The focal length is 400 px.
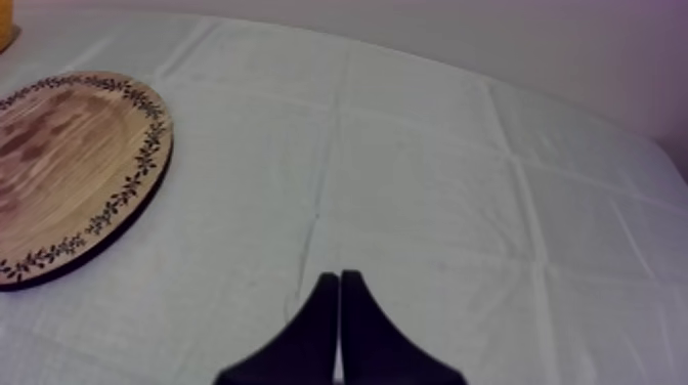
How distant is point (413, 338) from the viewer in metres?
0.282

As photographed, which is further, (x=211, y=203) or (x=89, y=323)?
(x=211, y=203)

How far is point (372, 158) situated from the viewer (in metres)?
0.412

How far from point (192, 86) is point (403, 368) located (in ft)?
1.480

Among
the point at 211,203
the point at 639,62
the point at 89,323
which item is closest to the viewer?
the point at 89,323

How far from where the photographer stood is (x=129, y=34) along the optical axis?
49.5 centimetres

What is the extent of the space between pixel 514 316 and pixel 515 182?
0.598ft

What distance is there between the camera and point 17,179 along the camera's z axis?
281 mm

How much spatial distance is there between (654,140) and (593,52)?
268 mm

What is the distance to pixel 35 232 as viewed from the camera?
0.820ft

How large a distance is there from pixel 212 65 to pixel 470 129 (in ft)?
1.136

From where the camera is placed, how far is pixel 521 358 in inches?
11.24

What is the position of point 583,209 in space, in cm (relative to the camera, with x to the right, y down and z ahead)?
(28.3, 1.9, 43.7)

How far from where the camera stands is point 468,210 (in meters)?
0.393

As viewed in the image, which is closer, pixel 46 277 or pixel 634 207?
pixel 46 277

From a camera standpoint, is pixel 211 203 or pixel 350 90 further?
pixel 350 90

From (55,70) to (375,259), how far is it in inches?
18.90

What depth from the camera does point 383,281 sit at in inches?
12.31

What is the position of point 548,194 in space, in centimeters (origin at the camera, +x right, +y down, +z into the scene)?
(23.3, 0.0, 44.2)

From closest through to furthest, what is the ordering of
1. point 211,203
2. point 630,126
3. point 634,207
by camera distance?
point 211,203 → point 634,207 → point 630,126

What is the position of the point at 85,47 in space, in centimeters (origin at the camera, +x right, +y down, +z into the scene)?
(-39.1, -21.3, 45.2)

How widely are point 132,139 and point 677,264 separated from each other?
2.251ft

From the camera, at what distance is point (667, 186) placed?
0.544 m
